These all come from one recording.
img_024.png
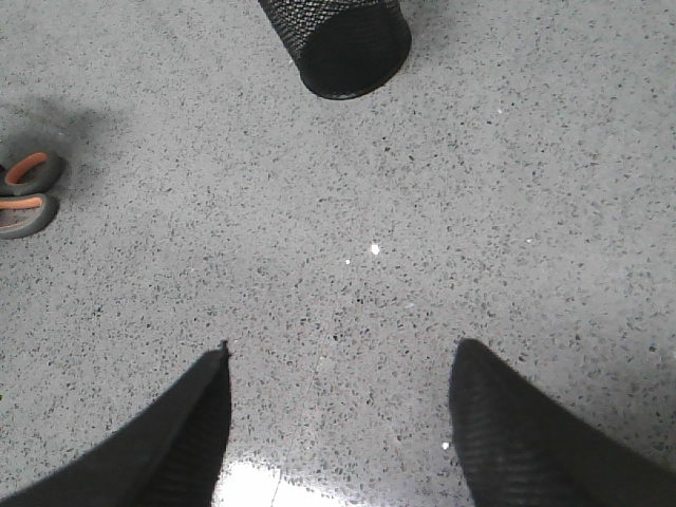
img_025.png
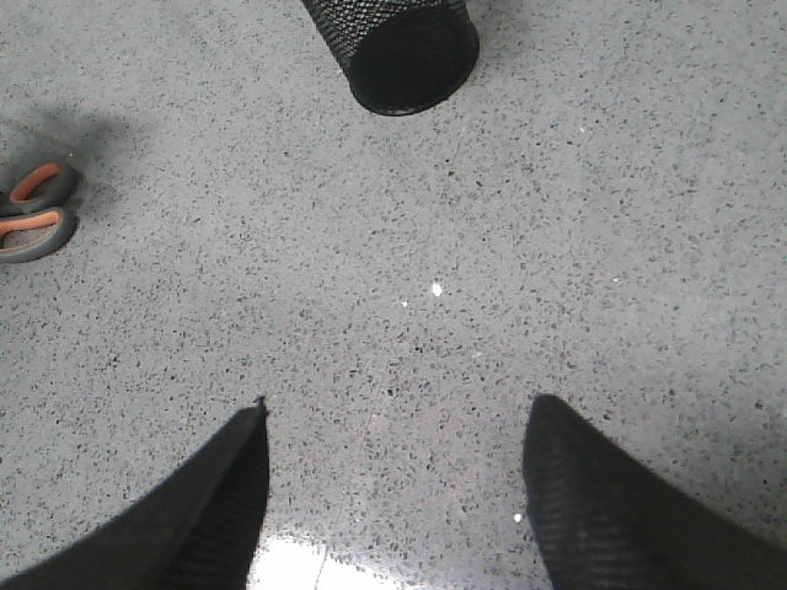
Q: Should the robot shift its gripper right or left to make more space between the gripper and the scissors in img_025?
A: right
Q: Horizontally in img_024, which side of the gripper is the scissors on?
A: left
